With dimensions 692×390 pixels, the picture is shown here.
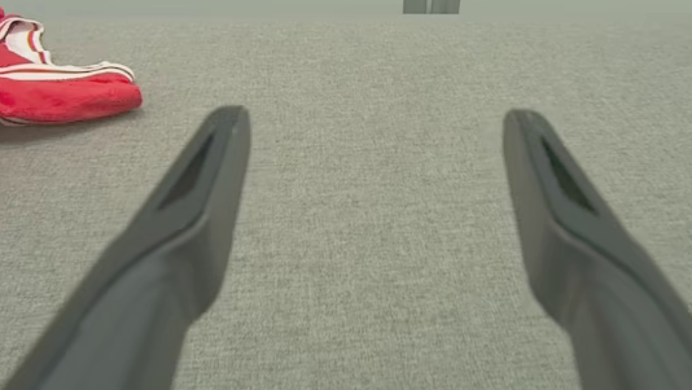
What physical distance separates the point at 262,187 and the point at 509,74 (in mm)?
193

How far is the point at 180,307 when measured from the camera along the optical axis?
0.266 ft

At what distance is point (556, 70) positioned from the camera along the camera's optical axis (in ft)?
1.36

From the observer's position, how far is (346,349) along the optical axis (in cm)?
24.7

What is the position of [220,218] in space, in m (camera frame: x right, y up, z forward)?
(-0.017, -0.003, 0.089)

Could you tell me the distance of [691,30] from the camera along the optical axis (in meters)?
0.49

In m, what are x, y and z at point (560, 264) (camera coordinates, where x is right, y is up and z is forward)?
(0.029, -0.009, 0.087)

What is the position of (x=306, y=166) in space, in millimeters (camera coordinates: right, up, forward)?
(-19, 15, 325)

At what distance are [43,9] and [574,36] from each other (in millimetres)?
652

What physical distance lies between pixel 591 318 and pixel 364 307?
7.26 inches

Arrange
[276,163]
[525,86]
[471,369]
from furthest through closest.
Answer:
[525,86] > [276,163] > [471,369]

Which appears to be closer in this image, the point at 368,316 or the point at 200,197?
the point at 200,197

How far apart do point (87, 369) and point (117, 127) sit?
307 mm

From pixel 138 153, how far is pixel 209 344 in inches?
4.97

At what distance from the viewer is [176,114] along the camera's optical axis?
1.183ft

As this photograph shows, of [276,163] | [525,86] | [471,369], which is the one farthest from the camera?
[525,86]

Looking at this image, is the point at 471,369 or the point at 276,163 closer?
the point at 471,369

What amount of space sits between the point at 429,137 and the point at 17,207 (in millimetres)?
207

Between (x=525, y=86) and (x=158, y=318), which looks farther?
(x=525, y=86)

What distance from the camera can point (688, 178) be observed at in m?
0.32

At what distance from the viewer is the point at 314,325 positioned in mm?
254

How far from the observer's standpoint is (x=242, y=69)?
0.41 meters

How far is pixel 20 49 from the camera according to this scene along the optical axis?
42.2cm
